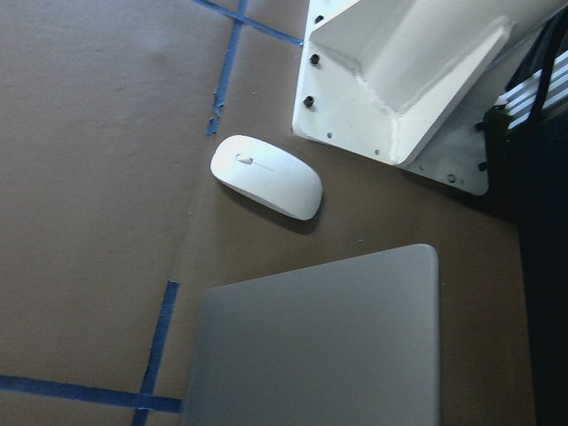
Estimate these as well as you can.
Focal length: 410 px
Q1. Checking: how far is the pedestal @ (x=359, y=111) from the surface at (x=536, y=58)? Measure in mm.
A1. 245

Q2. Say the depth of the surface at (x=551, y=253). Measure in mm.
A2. 477

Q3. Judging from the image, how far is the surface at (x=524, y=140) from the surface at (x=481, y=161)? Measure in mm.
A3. 70

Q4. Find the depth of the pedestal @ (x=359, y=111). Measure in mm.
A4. 472

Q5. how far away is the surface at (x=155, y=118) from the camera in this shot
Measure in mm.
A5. 384

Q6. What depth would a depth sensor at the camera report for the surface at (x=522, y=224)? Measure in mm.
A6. 514

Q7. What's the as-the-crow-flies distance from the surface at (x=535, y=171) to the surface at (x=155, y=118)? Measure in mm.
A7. 458

